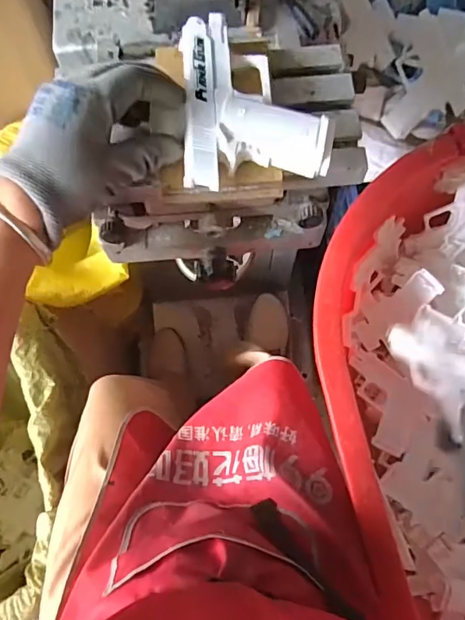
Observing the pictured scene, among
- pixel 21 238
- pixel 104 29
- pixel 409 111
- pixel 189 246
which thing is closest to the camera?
pixel 21 238

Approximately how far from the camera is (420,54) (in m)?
0.677

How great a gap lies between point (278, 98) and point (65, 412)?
514mm

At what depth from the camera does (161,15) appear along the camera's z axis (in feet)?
1.607

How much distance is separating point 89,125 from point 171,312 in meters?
0.837

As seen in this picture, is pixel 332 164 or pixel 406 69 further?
pixel 406 69

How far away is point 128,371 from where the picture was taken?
1111mm

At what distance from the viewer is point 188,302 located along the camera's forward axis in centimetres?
115.9

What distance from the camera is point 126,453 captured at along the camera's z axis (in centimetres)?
59.8

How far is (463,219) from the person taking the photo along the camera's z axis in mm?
722

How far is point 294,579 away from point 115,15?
57.1cm

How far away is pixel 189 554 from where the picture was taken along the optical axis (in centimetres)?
40.3

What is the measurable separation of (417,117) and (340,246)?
0.224 meters

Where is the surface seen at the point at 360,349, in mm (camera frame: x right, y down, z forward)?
(191, 61, 721)

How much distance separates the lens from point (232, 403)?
651 millimetres

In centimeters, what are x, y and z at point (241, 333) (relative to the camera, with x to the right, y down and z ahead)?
(2.1, 5.7, 111.8)

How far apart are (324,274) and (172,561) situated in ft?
1.249

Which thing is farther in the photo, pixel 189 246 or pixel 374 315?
pixel 374 315

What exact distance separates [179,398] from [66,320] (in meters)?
0.331

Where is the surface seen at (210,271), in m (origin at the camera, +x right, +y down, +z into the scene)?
(-0.019, -0.032, 0.415)

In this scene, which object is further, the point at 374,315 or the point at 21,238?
the point at 374,315

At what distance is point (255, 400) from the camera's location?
0.629m

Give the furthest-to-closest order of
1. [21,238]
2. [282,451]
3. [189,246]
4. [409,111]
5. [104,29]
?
[409,111] > [282,451] > [104,29] > [189,246] > [21,238]
